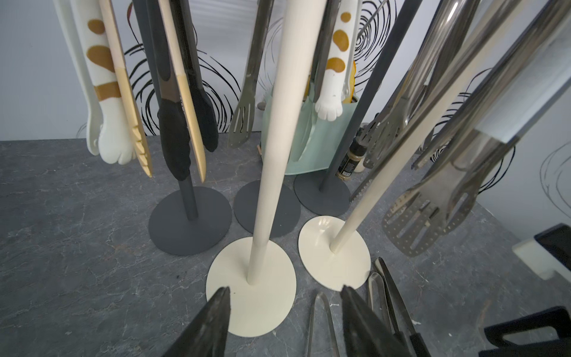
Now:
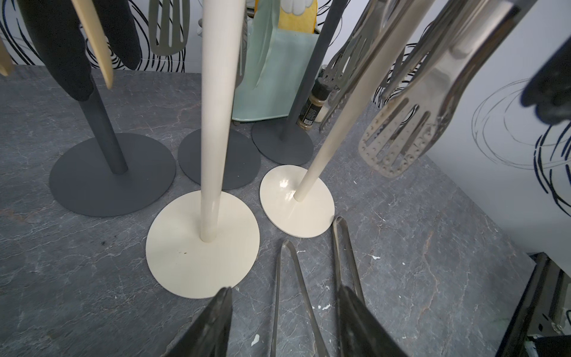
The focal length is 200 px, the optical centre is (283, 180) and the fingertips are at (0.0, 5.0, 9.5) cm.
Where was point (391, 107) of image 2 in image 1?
[407, 196]
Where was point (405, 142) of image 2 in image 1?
[421, 228]
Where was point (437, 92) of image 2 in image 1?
[444, 194]
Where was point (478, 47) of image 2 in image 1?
[473, 165]
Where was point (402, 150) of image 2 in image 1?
[418, 234]
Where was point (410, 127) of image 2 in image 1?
[424, 217]
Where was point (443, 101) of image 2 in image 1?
[449, 201]
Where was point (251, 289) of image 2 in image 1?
[286, 335]
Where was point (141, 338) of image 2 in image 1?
out of view
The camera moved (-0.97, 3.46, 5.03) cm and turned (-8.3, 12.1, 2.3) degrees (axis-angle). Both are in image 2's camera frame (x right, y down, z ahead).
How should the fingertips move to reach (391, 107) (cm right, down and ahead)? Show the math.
Same point in image 1: (407, 196)
Lens distortion: small, but non-square pixels can throw off triangulation
Estimated depth ≈ 14.7 cm
Right of the camera ≈ 7.9 cm
Down from the camera ≈ -5.0 cm
From the fingertips = (right, down, depth) - fingertips = (7.9, -5.0, 14.7) - (0.0, 5.0, 9.5) = (7.9, -10.0, 5.2) cm
Would closing now pinch that exact spot? no
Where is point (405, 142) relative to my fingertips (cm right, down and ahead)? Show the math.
Same point in image 1: (421, 228)
Lens distortion: small, but non-square pixels can throw off triangulation
Estimated depth ≈ 14.8 cm
Right of the camera = (x - centre x) × depth / focal length = (405 - 283) × 14.8 / 200 = 9.0 cm
Down from the camera = (y - centre y) × depth / focal length = (142 - 180) × 14.8 / 200 = -2.8 cm
From the fingertips = (right, down, depth) - fingertips = (9.0, -2.8, 14.8) - (0.0, 5.0, 9.5) = (9.0, -7.8, 5.3) cm
Would closing now pinch that exact spot? no
